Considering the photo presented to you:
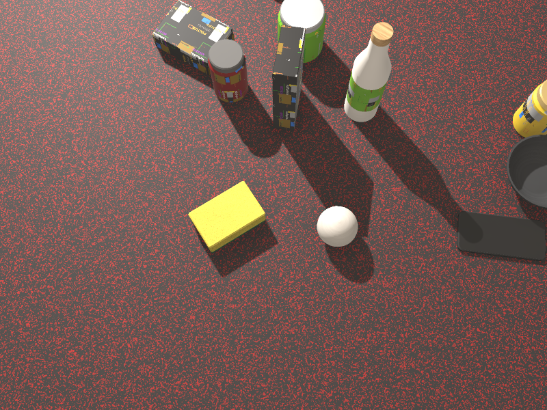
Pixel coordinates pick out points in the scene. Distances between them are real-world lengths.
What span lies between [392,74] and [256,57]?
258 mm

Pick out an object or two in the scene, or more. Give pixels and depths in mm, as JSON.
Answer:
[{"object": "jar", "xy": [228, 70], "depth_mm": 930}, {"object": "phone", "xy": [501, 236], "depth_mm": 943}, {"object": "sponge", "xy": [228, 216], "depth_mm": 925}]

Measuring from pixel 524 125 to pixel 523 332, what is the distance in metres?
0.352

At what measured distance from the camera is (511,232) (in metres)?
0.945

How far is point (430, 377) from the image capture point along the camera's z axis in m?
0.882

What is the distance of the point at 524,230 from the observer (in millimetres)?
946

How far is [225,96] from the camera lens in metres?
1.009

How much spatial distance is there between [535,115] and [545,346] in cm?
37.7

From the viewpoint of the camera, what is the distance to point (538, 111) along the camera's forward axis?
0.925 meters

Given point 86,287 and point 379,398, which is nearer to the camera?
point 379,398

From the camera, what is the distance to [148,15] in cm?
109.3

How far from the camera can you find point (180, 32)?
1032mm

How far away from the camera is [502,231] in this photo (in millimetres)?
946

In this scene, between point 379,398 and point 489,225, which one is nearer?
point 379,398

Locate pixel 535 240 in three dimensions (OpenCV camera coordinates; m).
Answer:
(0.437, 0.060, 0.940)

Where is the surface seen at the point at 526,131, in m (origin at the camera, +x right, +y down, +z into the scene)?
(0.442, -0.128, 0.985)

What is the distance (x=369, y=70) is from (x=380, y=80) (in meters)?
0.028

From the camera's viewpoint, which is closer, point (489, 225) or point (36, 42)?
point (489, 225)
